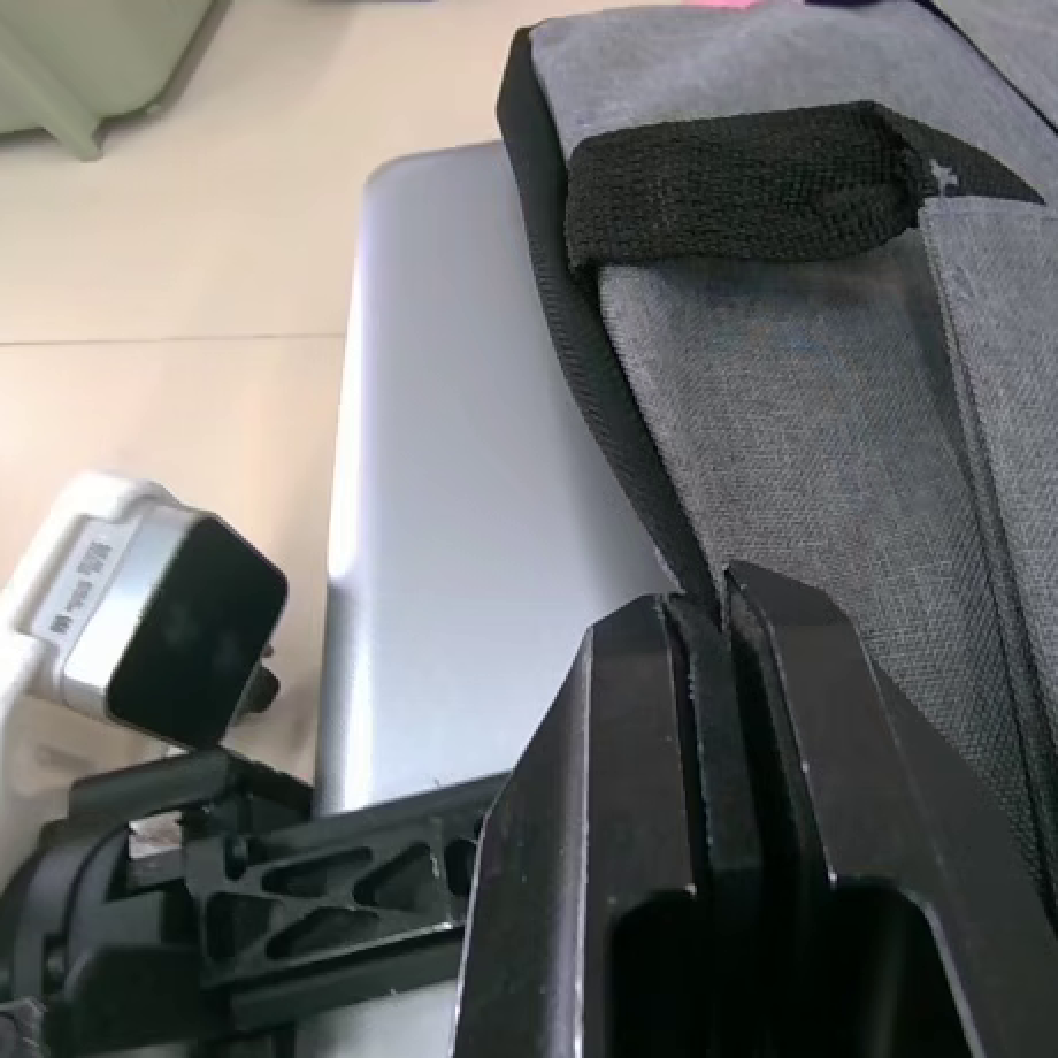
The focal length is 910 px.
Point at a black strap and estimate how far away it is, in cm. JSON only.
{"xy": [810, 182], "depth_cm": 13.0}
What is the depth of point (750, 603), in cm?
8.1
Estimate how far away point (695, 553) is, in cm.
10.3
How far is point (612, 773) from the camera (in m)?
0.06
